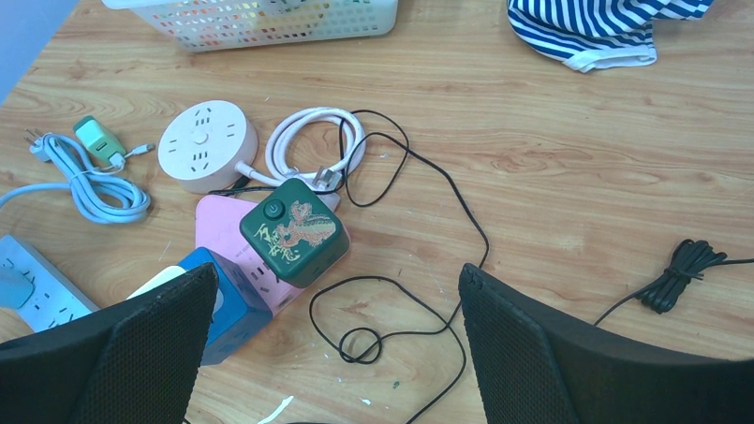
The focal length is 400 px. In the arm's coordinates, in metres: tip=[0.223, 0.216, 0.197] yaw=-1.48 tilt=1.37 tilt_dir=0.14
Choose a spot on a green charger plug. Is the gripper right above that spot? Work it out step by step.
Green charger plug: at (294, 233)
Where the gripper would land: (402, 359)
Gap right in the image ≈ -0.057 m
Gap up in the image ≈ 0.069 m
Image right, in the arm's axes = (cos(yaw), sin(yaw)) = (cos(-1.48), sin(-1.48)) = (0.091, -0.996)
Image up, in the arm's axes = (-sin(yaw), cos(yaw)) = (0.996, 0.091)
Move = gap right × image right + gap up × image up = -0.057 × (0.091, -0.996) + 0.069 × (0.996, 0.091) = (0.064, 0.063) m
Goal = tip + move = (0.223, 0.216) + (0.064, 0.063) = (0.287, 0.279) m
Length of the move = √(0.064² + 0.063²) = 0.090 m
Lined up (within 0.02 m)? 0.090 ≥ 0.02, so no
